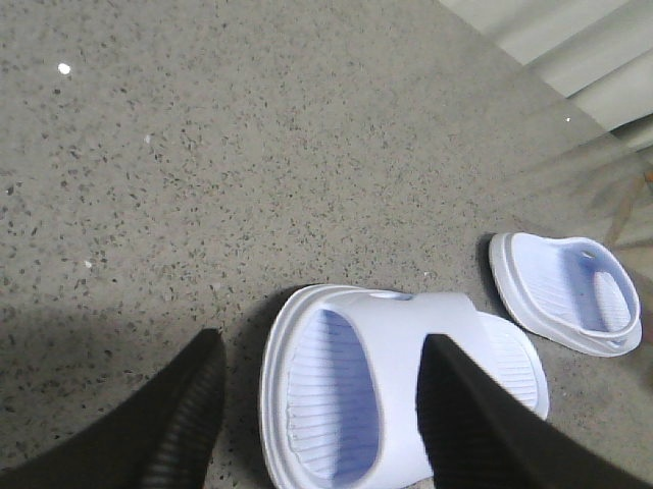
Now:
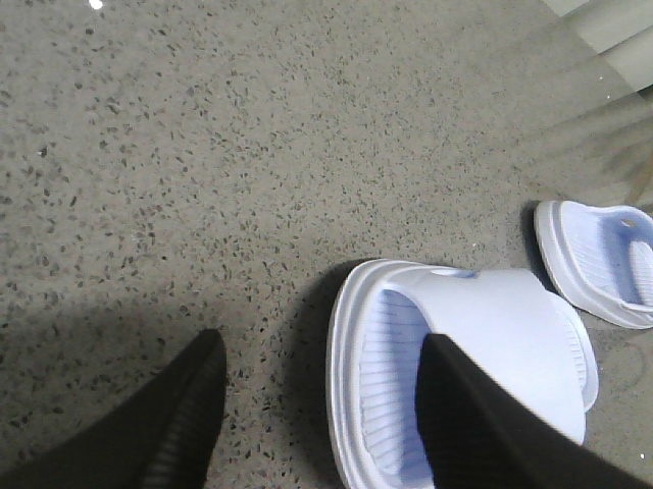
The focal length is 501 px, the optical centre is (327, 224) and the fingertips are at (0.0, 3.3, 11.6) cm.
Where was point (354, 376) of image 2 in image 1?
[282, 385]
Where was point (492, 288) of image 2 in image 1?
[426, 309]
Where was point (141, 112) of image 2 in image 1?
[100, 157]
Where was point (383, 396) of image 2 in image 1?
[318, 407]
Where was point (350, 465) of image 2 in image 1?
[277, 465]
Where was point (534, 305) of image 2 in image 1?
[465, 324]
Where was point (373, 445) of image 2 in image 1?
[306, 449]
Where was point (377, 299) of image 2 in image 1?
[313, 318]
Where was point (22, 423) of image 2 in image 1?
out of view
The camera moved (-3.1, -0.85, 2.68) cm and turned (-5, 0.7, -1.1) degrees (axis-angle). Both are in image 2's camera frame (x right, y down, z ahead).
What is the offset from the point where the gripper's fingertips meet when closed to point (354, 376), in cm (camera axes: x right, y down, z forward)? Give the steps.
Same point in image 1: (282, 385)
Lens distortion: small
Without the rotation = (282, 385) rotated by (5, -0.7, 1.1) degrees = (274, 337)
Disparity in x = 274 - 354 = -80 px
Pixels from centre = 274 - 327 = -53 px
Depth = (focal length * move right - pixels from centre * move ahead) / disparity = (501 * (-3.1) - (-53) * 2.68) / (-80) = (-1553.1 - (-142.04)) / (-80) = -1411.06 / (-80) = 17.6 cm
Right of the camera = (x - centre x) * depth / focal length = (354 - 327) * 17.6 / 501 = 0.9 cm
Down from the camera = (y - centre y) * depth / focal length = (376 - 224) * 17.6 / 501 = 5.3 cm
Offset = (right, down, depth) - fingertips = (0.9, 5.3, 17.6) - (0.0, 3.3, 11.6) = (0.9, 2.0, 6.0) cm
Is that point where the fingertips would close? no
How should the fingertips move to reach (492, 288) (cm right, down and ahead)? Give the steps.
Same point in image 1: (426, 309)
Lens distortion: small
Without the rotation = (426, 309) rotated by (5, -0.7, 1.1) degrees = (417, 266)
Disparity in x = 417 - 492 = -75 px
Pixels from centre = 417 - 327 = 90 px
Depth = (focal length * move right - pixels from centre * move ahead) / disparity = (501 * (-3.1) - 90 * 2.68) / (-75) = (-1553.1 - 241.2) / (-75) = -1794.3 / (-75) = 23.9 cm
Right of the camera = (x - centre x) * depth / focal length = (492 - 327) * 23.9 / 501 = 7.9 cm
Down from the camera = (y - centre y) * depth / focal length = (288 - 224) * 23.9 / 501 = 3.1 cm
Offset = (right, down, depth) - fingertips = (7.9, 3.1, 23.9) - (0.0, 3.3, 11.6) = (7.9, -0.2, 12.3) cm
Is that point where the fingertips would close? no
